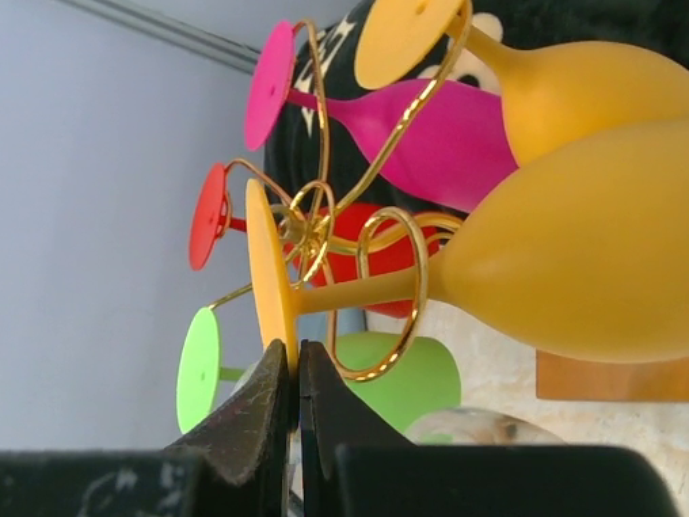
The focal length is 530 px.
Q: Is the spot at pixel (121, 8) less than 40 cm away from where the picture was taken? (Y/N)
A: N
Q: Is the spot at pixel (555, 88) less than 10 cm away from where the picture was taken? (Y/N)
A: N
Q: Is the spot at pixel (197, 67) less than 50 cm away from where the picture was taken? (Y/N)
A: N
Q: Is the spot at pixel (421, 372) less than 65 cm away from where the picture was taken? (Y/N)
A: Y
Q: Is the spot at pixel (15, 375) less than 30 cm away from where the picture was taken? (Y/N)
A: N
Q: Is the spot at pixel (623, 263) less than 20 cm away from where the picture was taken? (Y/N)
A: Y
